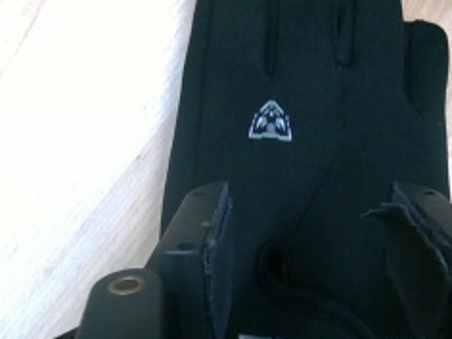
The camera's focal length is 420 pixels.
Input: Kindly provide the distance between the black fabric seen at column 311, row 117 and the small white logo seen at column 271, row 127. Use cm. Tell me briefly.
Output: Best guess: 1.5 centimeters.
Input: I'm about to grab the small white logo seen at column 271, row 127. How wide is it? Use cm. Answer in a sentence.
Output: I'd say 1.2 centimeters.
